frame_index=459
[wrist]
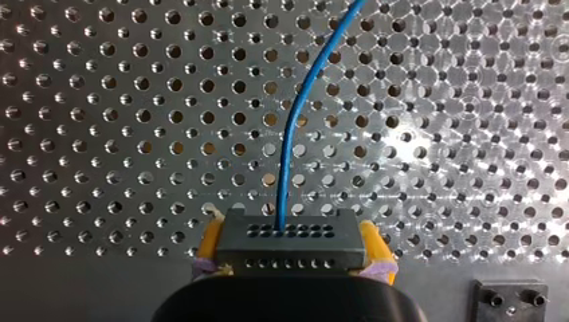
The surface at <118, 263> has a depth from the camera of 11 in.
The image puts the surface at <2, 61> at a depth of 10 in.
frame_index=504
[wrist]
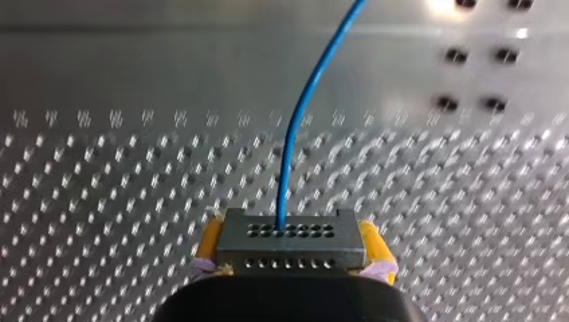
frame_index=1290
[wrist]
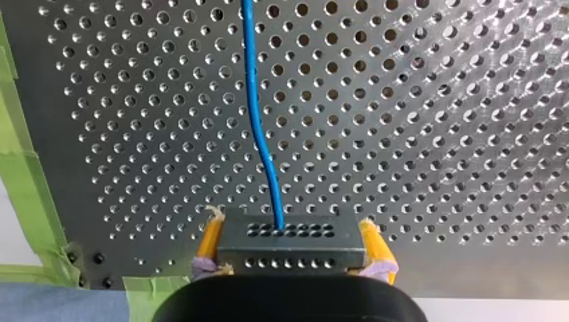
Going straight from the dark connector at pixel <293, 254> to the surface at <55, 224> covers 14 in.
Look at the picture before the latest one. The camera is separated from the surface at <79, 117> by 10 in.
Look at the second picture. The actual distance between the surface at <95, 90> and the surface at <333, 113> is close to 6 in.
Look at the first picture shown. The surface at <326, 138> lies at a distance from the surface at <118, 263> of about 6 in.
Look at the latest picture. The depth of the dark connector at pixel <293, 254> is 4 in.
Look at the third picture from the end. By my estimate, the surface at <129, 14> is 10 in from the camera.
